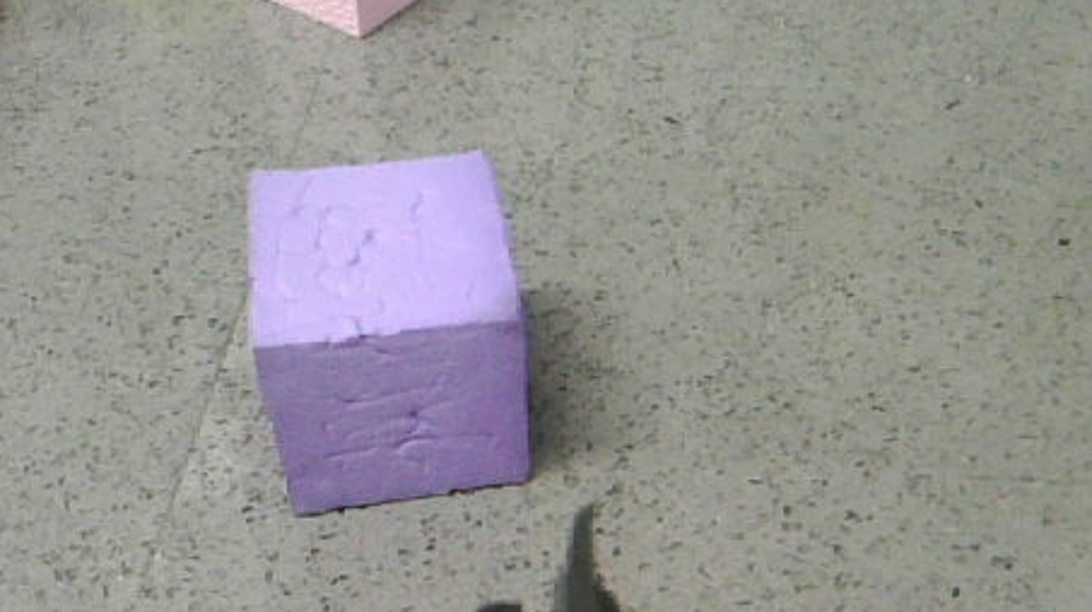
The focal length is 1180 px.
From the lens, the purple cube is about 255mm away.
End to end, the purple cube spans about 81mm.
Measured across, the purple cube comes to 57mm.
